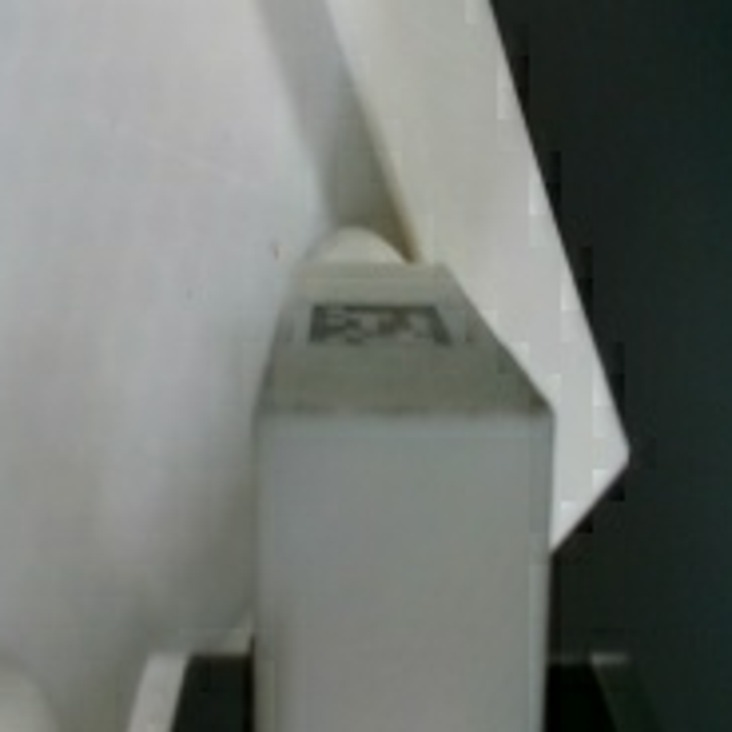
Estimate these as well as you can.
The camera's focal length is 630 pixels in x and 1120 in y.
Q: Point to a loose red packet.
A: I'd need a view that shows the loose red packet, and this one doesn't.
